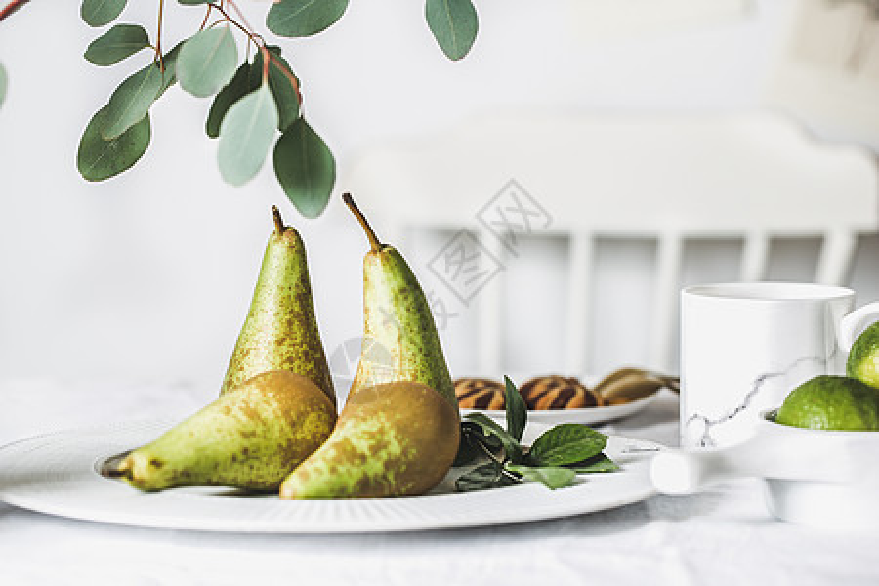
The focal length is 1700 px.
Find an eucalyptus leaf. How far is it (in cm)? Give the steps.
Position in the image: (305, 168)
Opposite edges: (295, 122), (315, 215)
Apparent size = sqrt((315 - 295)^2 + (215 - 122)^2) = 95 px
Actual size ≈ 4.4 cm
Distance from the camera = focal length * actual size / apparent size = 1700 * 4.4 / 95 = 78.7 cm
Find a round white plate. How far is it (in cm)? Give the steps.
Position in the image: (575, 413)
Opposite edges: (461, 415), (655, 399)
Apparent size = sqrt((655 - 461)^2 + (415 - 399)^2) = 195 px
Actual size ≈ 11.5 cm
Distance from the camera = focal length * actual size / apparent size = 1700 * 11.5 / 195 = 100.3 cm
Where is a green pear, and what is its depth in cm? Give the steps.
Position in the image: (237, 438)
Opposite edges: (108, 475), (333, 405)
Apparent size = sqrt((333 - 108)^2 + (475 - 405)^2) = 236 px
Actual size ≈ 10.4 cm
Distance from the camera = focal length * actual size / apparent size = 1700 * 10.4 / 236 = 74.9 cm
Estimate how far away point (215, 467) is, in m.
0.744
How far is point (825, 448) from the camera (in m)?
0.730
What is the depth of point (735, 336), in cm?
85.9
